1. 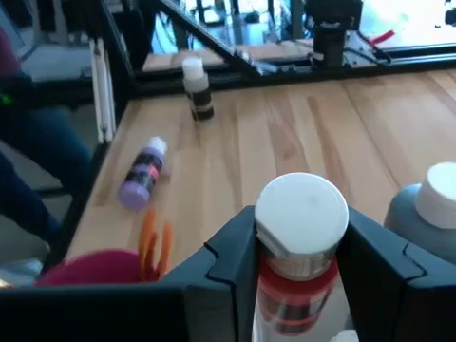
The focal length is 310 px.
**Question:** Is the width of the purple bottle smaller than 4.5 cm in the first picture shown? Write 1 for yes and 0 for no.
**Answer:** 1

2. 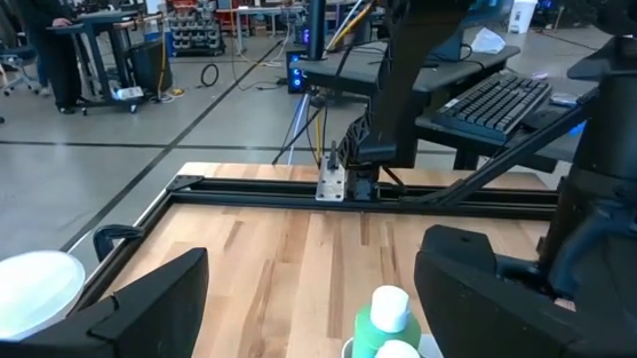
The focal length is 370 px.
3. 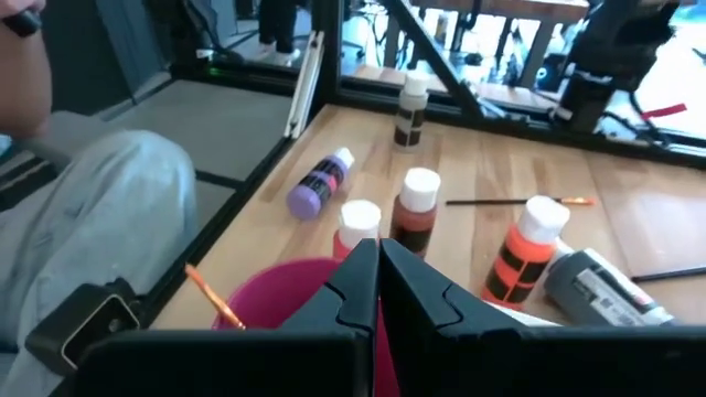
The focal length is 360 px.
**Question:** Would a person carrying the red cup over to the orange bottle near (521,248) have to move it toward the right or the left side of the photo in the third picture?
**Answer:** Right

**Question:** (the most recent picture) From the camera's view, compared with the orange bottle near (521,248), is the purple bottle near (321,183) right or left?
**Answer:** Left

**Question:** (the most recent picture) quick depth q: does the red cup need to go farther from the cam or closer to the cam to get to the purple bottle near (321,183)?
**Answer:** Farther

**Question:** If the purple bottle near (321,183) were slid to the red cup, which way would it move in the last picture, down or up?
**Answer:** Down

